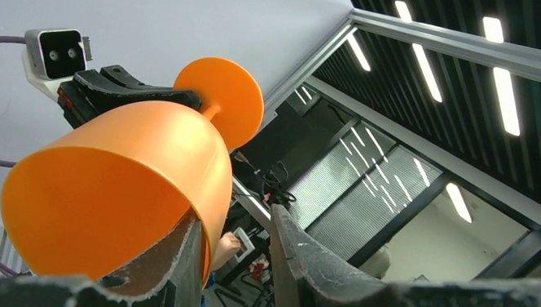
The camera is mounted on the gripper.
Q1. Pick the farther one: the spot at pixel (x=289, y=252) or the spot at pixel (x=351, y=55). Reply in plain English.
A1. The spot at pixel (x=351, y=55) sits farther back.

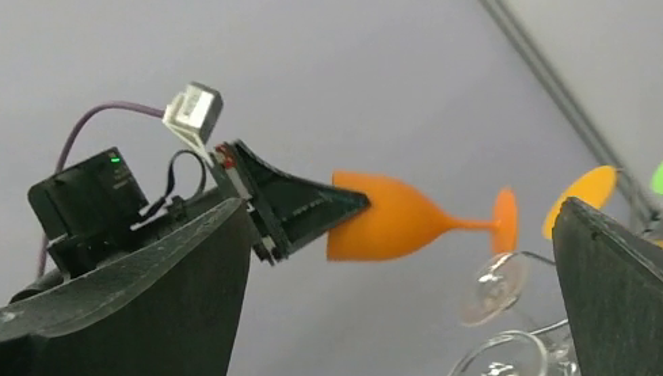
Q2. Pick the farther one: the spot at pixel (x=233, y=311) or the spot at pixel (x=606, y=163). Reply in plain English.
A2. The spot at pixel (x=606, y=163) sits farther back.

